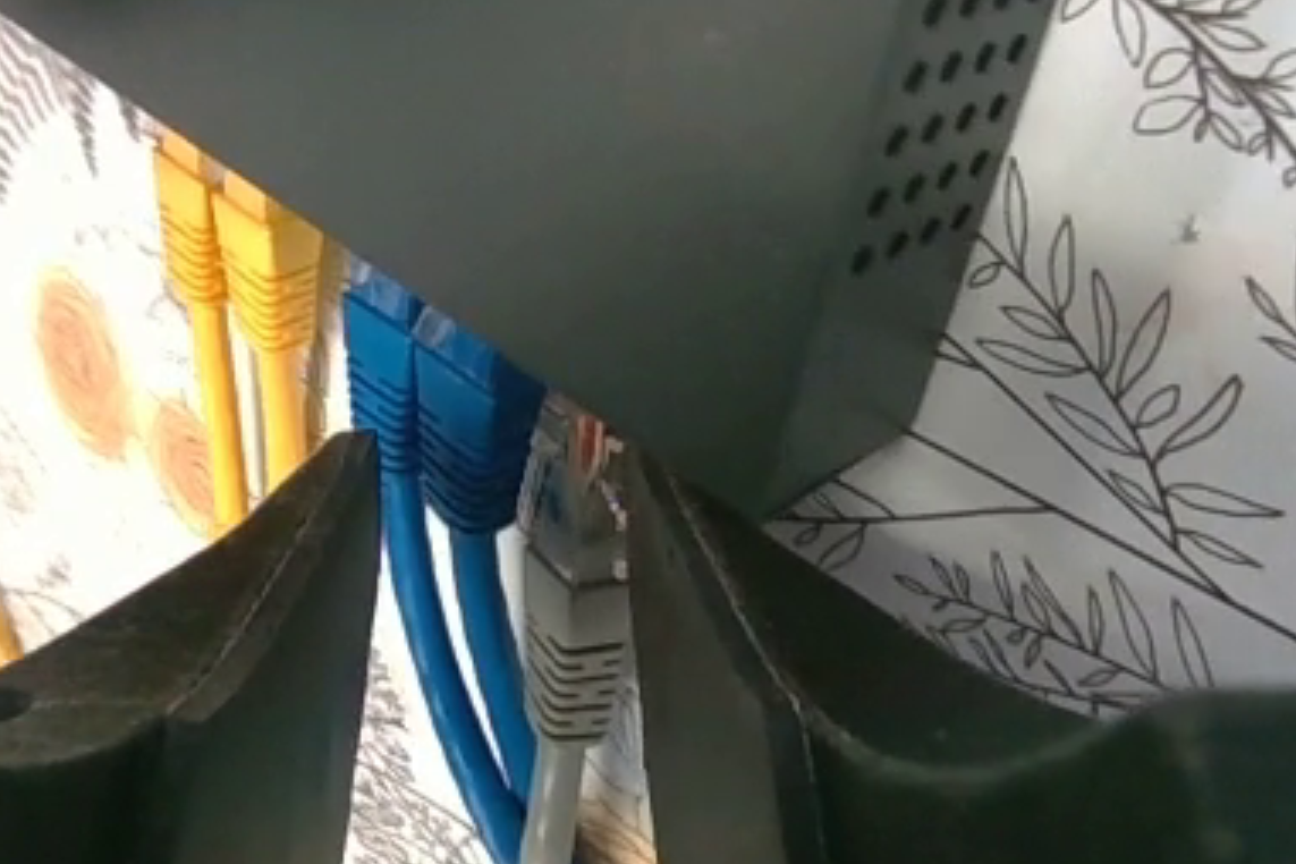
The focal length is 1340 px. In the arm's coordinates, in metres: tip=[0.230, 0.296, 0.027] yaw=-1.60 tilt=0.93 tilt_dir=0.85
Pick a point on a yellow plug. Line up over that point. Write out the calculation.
Yellow plug: pixel (277, 253)
Where the gripper would land: (502, 465)
Offset right in the image ≈ -0.040 m
Offset up in the image ≈ 0.016 m
Image right, in the arm's axes = (cos(yaw), sin(yaw)) = (cos(-1.60), sin(-1.60)) = (-0.029, -1.000)
Image up, in the arm's axes = (-sin(yaw), cos(yaw)) = (1.000, -0.029)
Move = offset right · image right + offset up · image up = -0.040 · (-0.029, -1.000) + 0.016 · (1.000, -0.029) = (0.017, 0.040) m
Target = tip + move = (0.230, 0.296) + (0.017, 0.040) = (0.247, 0.336) m
Distance to move = √(0.017² + 0.040²) = 0.043 m
Lined up already (within 0.02 m)? 0.043 ≥ 0.02, so no
